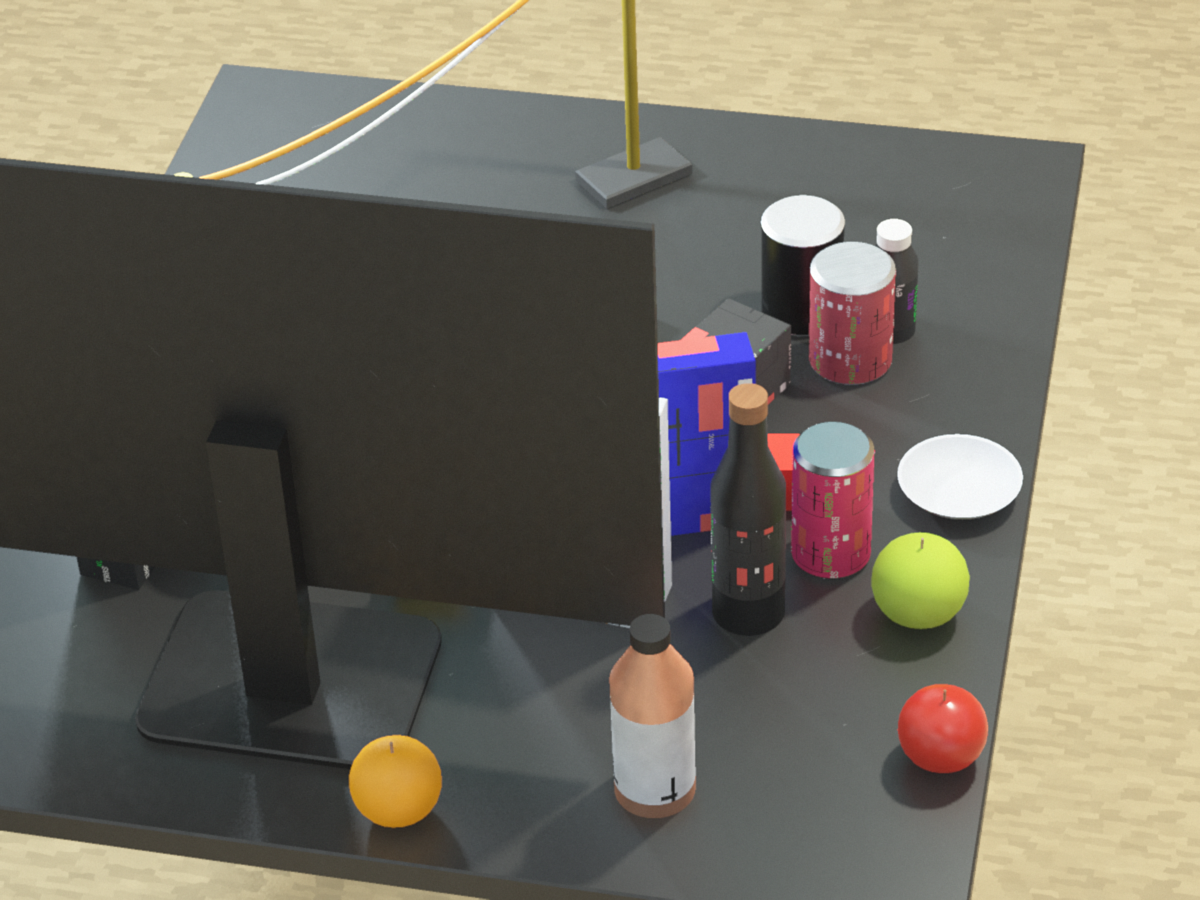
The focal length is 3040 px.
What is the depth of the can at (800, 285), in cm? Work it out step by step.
True span ≈ 12.6 cm
Edge pixels: (798, 335), (804, 196)
Span in pixels = √((804 - 798)² + (335 - 196)²) = 139 px
Distance = focal length · true span / span in pixels = 3040 · 12.6 / 139 = 275.6 cm
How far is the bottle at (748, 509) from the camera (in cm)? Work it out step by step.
True span ≈ 5.8 cm
Edge pixels: (711, 509), (785, 509)
Span in pixels = 785 - 711 = 74 px
Distance = focal length · true span / span in pixels = 3040 · 5.8 / 74 = 238.3 cm
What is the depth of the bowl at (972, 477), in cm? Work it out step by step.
True span ≈ 10.4 cm
Edge pixels: (898, 477), (1021, 477)
Span in pixels = 1021 - 898 = 123 px
Distance = focal length · true span / span in pixels = 3040 · 10.4 / 123 = 257.0 cm
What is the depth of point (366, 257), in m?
2.14
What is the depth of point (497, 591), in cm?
233.2
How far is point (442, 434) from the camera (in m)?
2.24
